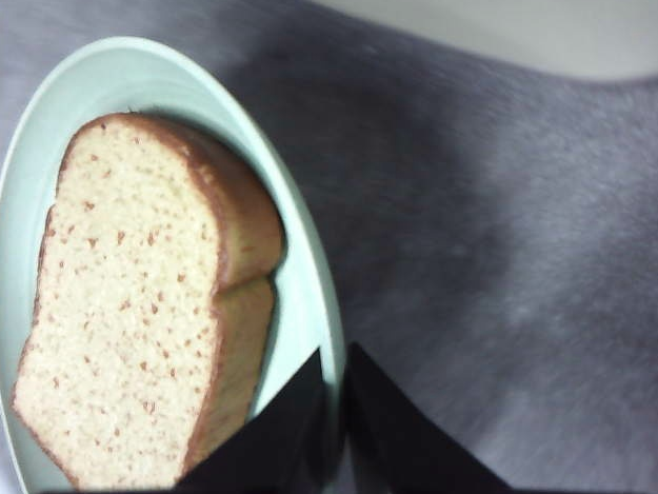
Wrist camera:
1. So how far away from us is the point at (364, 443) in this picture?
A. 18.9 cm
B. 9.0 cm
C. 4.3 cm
B
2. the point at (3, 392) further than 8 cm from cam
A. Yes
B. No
A
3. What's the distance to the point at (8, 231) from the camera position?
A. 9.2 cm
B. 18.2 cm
B
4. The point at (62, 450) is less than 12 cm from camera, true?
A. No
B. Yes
A
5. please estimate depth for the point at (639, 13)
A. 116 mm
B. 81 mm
A
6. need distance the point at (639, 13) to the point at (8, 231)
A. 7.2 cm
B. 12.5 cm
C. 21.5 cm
C
